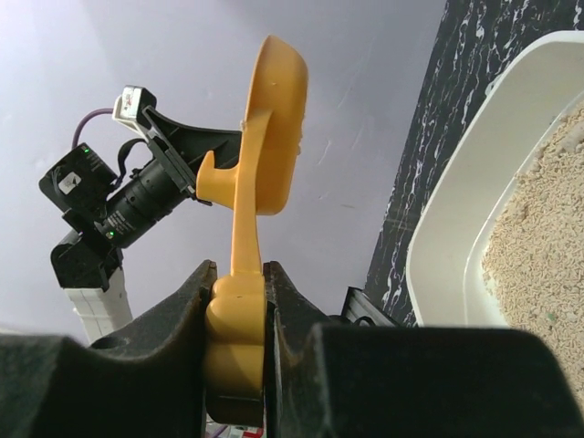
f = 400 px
Pixel column 11, row 108 appears at a camera distance of 75.1 cm.
Pixel column 266, row 153 appears at a camera distance of 20.0 cm.
Pixel column 339, row 338 appears at a camera distance of 3.8 cm.
Pixel column 314, row 81 appears at a camera distance of 83.7 cm.
Pixel column 404, row 211 appears at a camera distance of 72.4 cm.
Pixel column 507, row 258 appears at a camera distance of 42.1 cm.
Pixel column 266, row 159 is at a depth of 20.1 cm.
